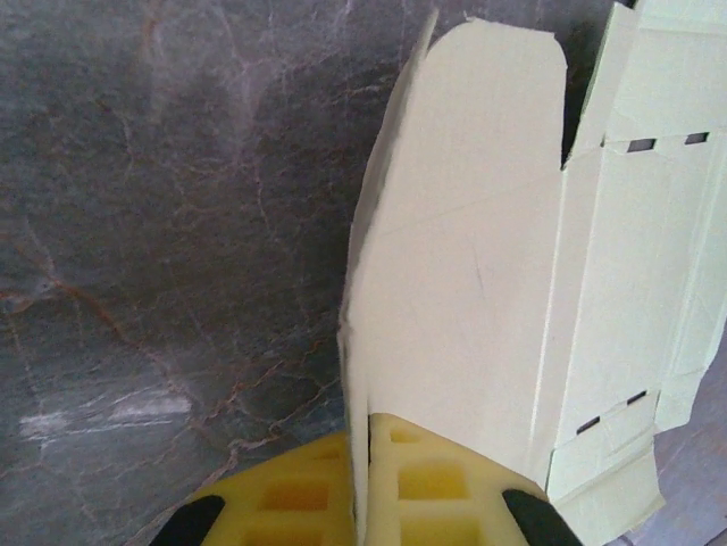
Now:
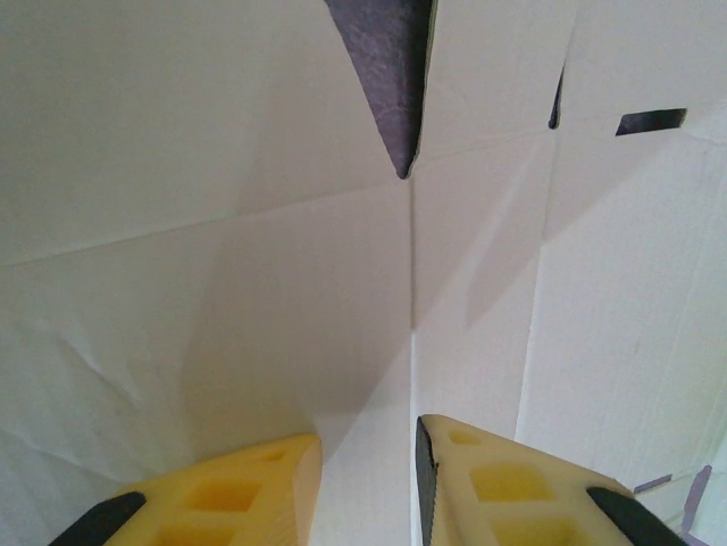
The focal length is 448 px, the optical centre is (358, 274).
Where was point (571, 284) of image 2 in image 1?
[603, 267]
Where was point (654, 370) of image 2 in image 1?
[664, 317]
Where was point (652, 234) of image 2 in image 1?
[649, 231]
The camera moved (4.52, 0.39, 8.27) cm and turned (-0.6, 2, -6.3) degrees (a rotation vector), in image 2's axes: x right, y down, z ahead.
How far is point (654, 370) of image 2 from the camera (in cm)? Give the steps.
In image 1: (664, 317)
Lens distortion: small
Without the rotation = (664, 317) rotated by (0.6, -2, 6.3) degrees = (635, 343)
Disparity in y = 343 − 370 = -27 px
Pixels from centre = 343 − 274 = 69 px
Depth = (focal length × move down − pixels from centre × move ahead) / disparity = (448 × 0.39 − 69 × 8.27) / (-27) = (174.72 − 570.63) / (-27) = -395.91 / (-27) = 14.7 cm
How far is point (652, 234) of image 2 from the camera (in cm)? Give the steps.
In image 1: (649, 231)
Lens distortion: small
Without the rotation = (649, 231) rotated by (0.6, -2, 6.3) degrees = (631, 258)
Disparity in y = 258 − 234 = 24 px
Pixels from centre = 258 − 274 = -16 px
Depth = (focal length × move down − pixels from centre × move ahead) / disparity = (448 × 0.39 − (-16) × 8.27) / 24 = (174.72 − (-132.32)) / 24 = 307.04 / 24 = 12.8 cm
